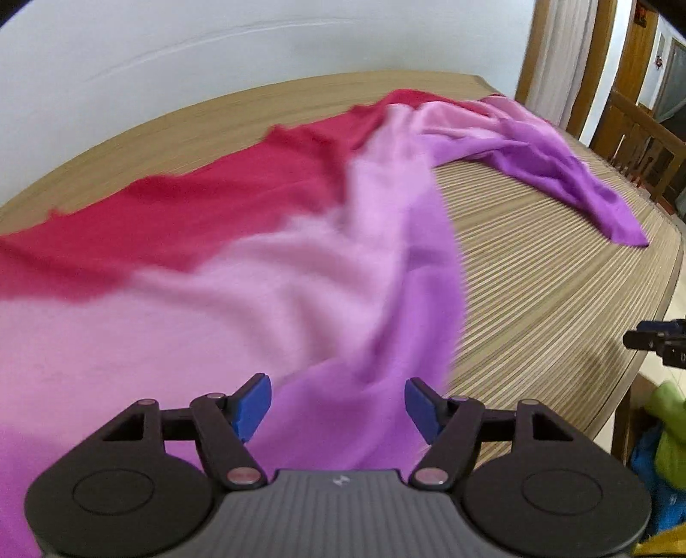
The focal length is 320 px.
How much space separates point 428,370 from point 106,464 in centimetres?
21.8

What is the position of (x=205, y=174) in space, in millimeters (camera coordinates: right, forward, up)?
(-182, 378, 166)

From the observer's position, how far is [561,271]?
0.300m

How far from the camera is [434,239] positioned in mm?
310

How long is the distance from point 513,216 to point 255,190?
1.047 feet

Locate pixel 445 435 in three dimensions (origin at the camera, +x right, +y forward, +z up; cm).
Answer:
(2.7, 7.4, -3.5)

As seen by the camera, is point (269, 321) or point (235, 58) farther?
point (235, 58)

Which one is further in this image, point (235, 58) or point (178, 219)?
point (235, 58)

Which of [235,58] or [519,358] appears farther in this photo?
[235,58]

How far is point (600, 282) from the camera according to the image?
29.2 centimetres

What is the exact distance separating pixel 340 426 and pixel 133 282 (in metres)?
0.248

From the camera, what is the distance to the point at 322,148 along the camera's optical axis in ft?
1.346

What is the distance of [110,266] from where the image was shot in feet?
0.942

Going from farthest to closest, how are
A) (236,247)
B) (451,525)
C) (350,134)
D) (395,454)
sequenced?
(350,134), (236,247), (395,454), (451,525)

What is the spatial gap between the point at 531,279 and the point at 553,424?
0.865 ft

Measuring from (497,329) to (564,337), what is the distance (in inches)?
3.08

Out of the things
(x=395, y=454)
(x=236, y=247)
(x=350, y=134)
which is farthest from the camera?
(x=350, y=134)

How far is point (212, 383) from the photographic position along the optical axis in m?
0.225

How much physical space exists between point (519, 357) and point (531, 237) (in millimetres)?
168

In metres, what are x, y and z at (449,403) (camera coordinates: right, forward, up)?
(0.035, 0.096, -0.034)

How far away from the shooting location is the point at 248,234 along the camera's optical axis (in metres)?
0.314

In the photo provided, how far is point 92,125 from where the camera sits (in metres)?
0.471

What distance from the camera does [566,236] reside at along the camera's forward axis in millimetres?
334
